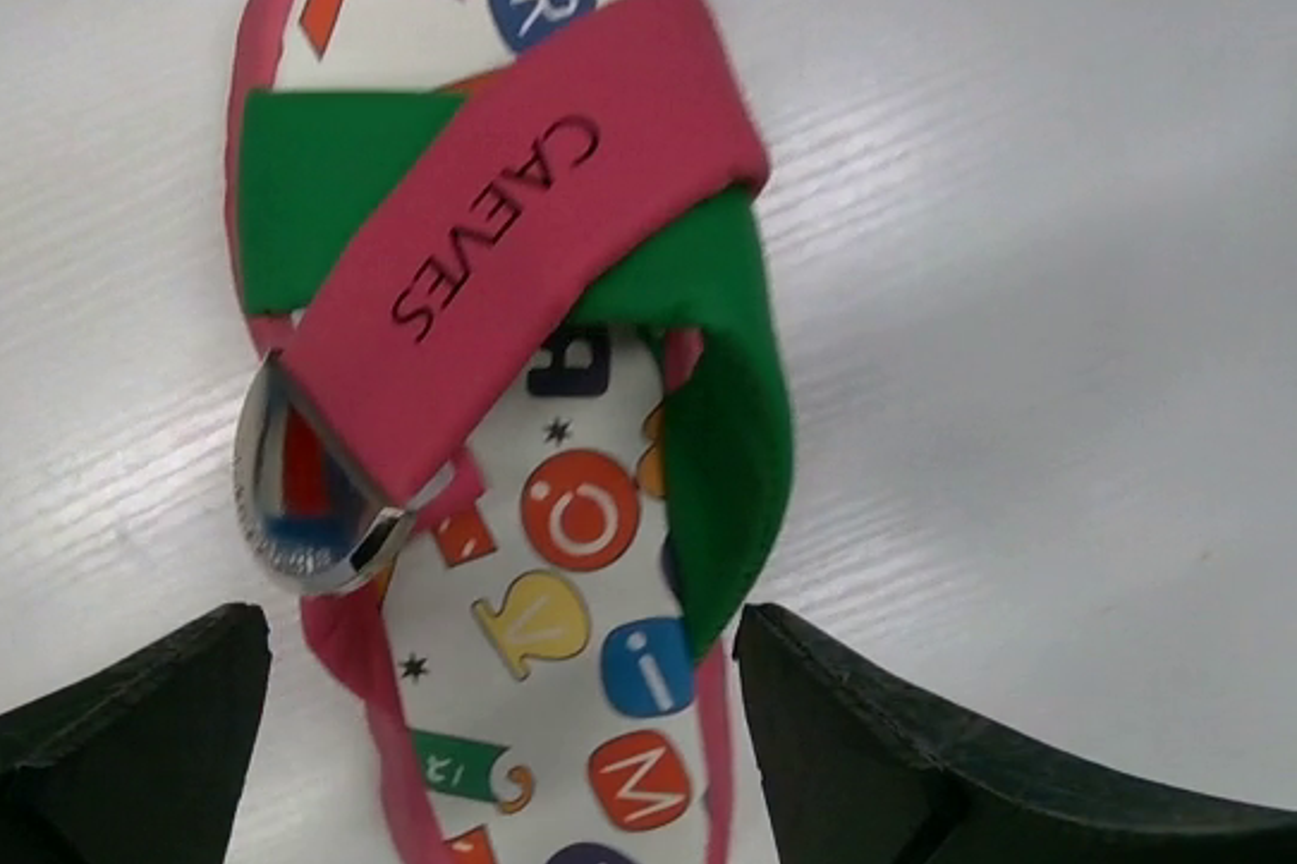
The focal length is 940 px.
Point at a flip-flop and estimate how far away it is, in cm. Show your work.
Position in the image: (496, 156)
Opposite edges: (237, 454), (787, 439)
Apparent span = sqrt((787 - 237)^2 + (454 - 439)^2) = 550 px
True span: about 10.1 cm
Distance from the camera = focal length * true span / apparent span = 940 * 10.1 / 550 = 17.3 cm
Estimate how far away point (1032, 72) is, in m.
0.231
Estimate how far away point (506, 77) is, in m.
0.162
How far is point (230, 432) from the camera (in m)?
0.233
